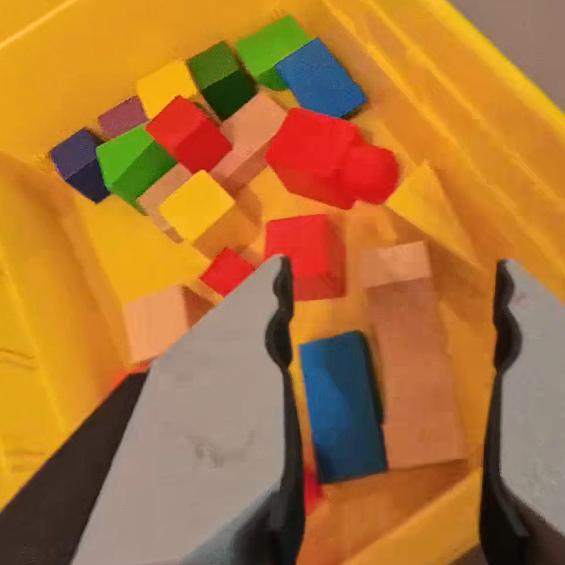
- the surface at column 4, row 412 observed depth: 210 mm.
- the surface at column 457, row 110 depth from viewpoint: 187 mm.
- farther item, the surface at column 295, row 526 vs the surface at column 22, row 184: The surface at column 22, row 184.
